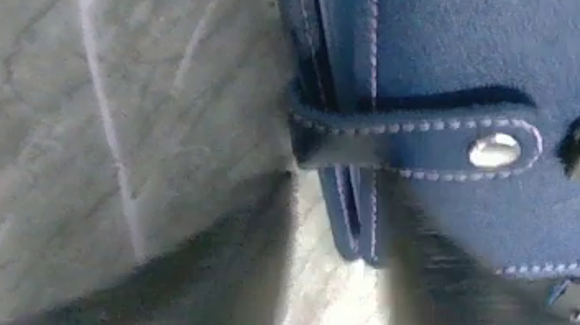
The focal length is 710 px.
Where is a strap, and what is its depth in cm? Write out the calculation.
Position in the image: (495, 146)
Endpoints: (291, 126), (543, 149)
Apparent size = sqrt((543 - 291)**2 + (149 - 126)**2) = 253 px
True size ~ 4.7 cm
Distance = focal length * true size / apparent size = 710 * 4.7 / 253 = 13.2 cm
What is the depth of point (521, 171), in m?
0.14
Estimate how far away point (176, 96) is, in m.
0.12
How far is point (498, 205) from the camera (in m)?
0.15
